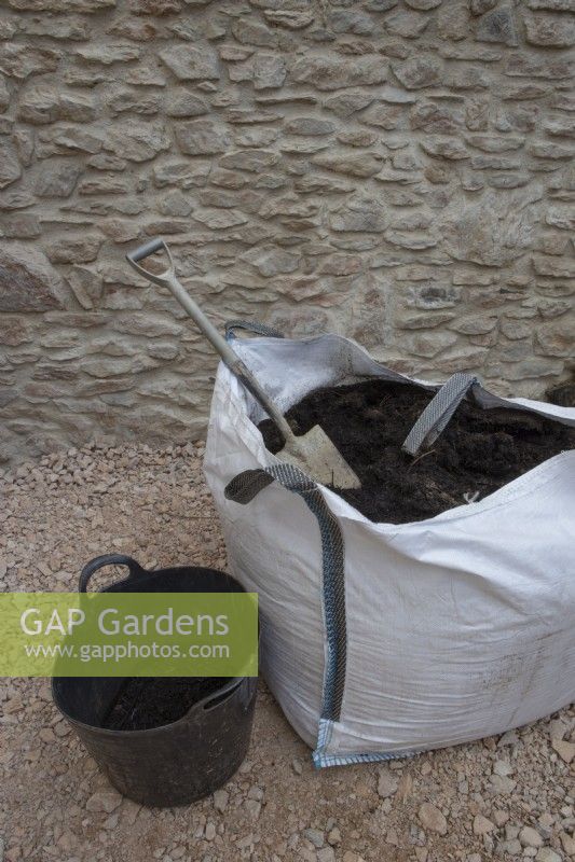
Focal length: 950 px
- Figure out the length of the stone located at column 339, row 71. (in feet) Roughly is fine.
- Probably 1 ft.
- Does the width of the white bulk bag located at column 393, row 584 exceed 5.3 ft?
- nope
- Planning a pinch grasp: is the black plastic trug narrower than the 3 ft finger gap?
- yep
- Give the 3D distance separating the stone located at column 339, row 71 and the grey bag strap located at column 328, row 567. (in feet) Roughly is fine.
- It's about 5 ft.
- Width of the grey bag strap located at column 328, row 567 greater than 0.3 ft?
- nope
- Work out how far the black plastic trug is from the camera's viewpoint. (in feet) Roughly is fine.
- It's about 6 ft away.
